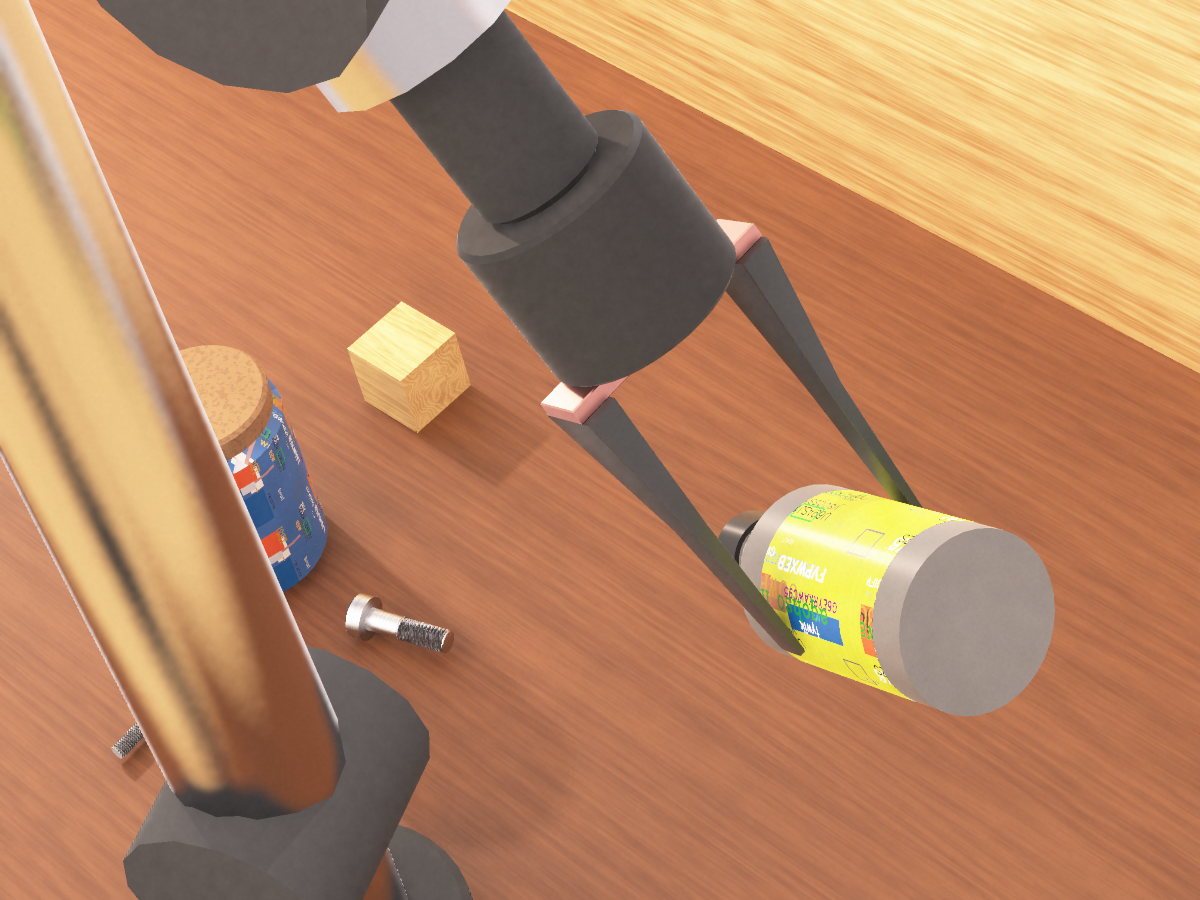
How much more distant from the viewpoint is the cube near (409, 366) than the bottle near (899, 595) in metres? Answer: 0.63
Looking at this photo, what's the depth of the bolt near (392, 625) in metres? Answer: 1.52
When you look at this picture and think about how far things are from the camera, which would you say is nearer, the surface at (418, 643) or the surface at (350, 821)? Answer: surface at (350, 821)
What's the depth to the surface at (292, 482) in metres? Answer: 1.53
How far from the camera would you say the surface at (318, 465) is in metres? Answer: 1.63
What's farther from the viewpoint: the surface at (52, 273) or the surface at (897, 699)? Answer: surface at (897, 699)
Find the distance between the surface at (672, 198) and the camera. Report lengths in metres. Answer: 0.95
